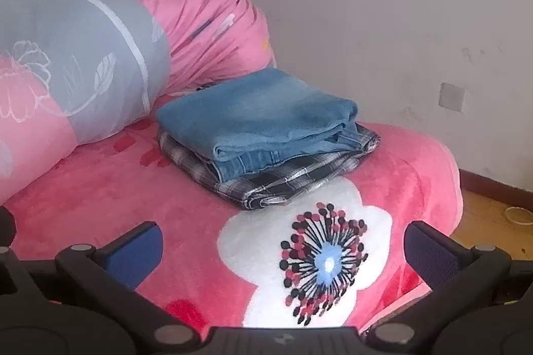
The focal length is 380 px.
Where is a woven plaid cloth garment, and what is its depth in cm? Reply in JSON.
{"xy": [278, 184], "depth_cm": 41.7}
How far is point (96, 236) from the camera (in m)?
0.37
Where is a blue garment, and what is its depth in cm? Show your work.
Pixel: (252, 122)
Edge pixels: (177, 141), (349, 100)
Apparent size = sqrt((349 - 177)**2 + (141 - 100)**2) = 177 px
Real size ~ 22.6 cm
Depth = focal length * real size / apparent size = 380 * 22.6 / 177 = 48.5 cm
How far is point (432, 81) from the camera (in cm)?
110.8
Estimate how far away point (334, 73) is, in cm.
132.9
